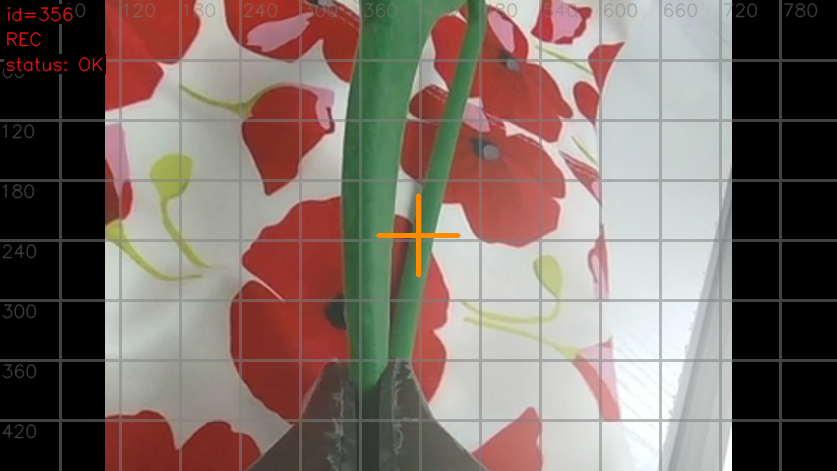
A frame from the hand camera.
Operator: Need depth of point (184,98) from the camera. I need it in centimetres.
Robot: 17.5 centimeters
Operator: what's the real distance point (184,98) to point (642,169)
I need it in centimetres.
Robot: 19.4 centimeters
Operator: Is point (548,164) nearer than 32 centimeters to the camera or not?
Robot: yes
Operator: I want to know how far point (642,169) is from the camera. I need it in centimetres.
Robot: 29.1 centimeters
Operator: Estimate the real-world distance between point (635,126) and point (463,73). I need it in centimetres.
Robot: 11.2 centimeters
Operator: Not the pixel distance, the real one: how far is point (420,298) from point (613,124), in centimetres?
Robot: 15.1 centimeters
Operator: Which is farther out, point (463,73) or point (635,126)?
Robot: point (635,126)
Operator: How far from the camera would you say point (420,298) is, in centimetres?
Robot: 17.7 centimeters
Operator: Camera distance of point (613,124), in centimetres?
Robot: 28.9 centimeters
